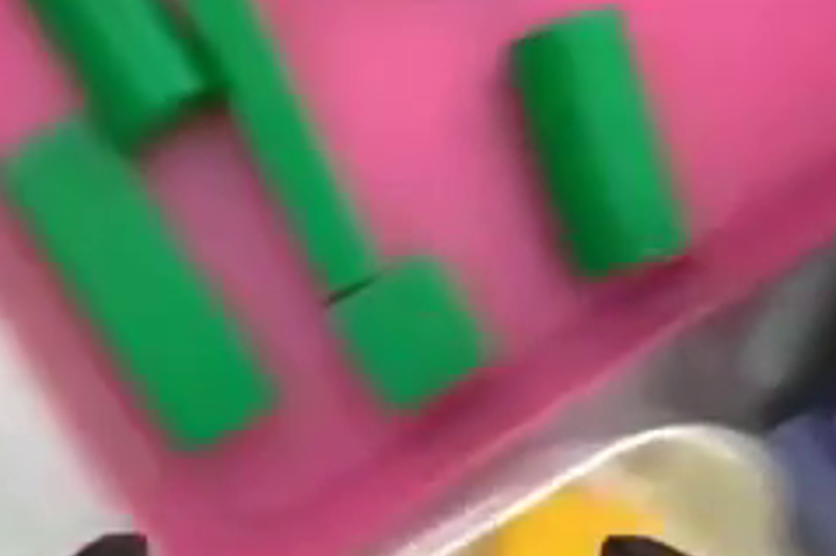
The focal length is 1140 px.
Prompt: If the fingers spread to 0.58 in, is the green block at <176, 340> narrow enough for them? Yes or no?
Response: no

Prompt: Is it left or right that the green block at <176, 340> needs to move in order to be horizontally centred in the image?
Response: right

